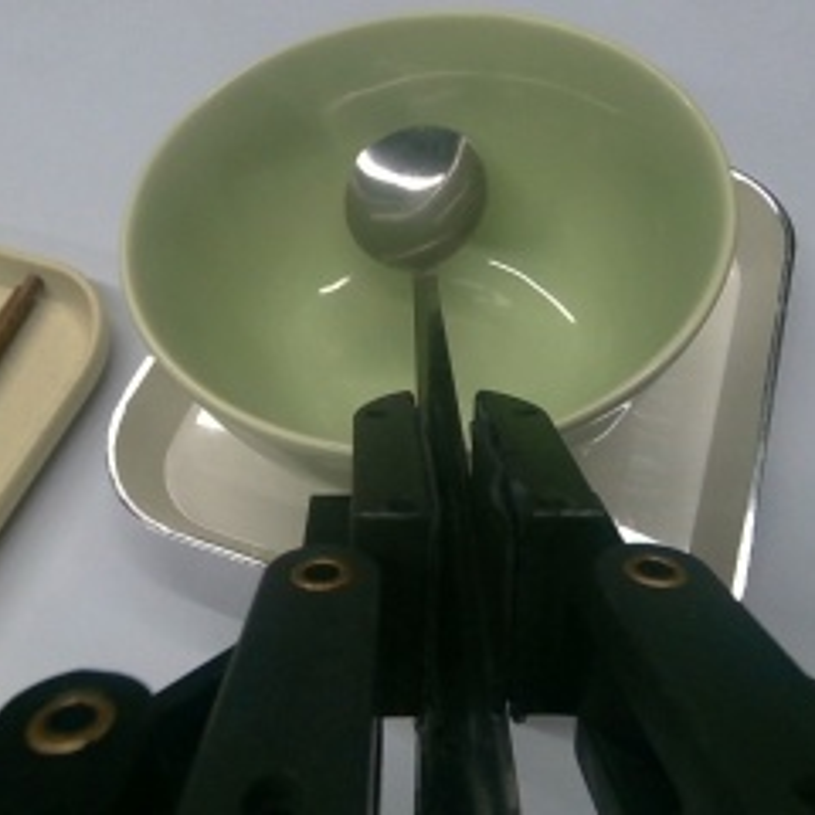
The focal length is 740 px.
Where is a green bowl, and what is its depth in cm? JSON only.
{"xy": [582, 283], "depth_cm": 19.1}
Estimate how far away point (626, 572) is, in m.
0.069
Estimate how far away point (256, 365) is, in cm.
18.2
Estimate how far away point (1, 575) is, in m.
0.190
